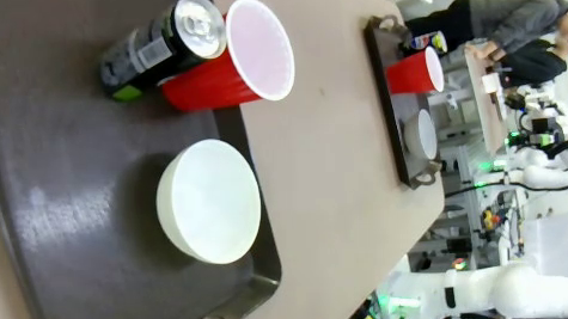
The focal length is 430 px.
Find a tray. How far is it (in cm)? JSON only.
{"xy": [77, 158], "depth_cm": 32.5}
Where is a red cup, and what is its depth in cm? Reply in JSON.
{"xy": [417, 74], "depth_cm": 88.9}
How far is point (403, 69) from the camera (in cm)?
89.9
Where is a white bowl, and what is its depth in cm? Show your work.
Location: (207, 196)
Edge pixels: (208, 140), (208, 262)
Size in the image = 262 - 140 = 122 px
Actual size ~ 10.7 cm
Depth = focal length * actual size / size in the image = 430 * 10.7 / 122 = 37.7 cm
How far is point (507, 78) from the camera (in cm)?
251.7
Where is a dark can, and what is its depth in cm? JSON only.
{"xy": [185, 36], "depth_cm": 29.0}
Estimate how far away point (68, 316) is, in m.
0.302
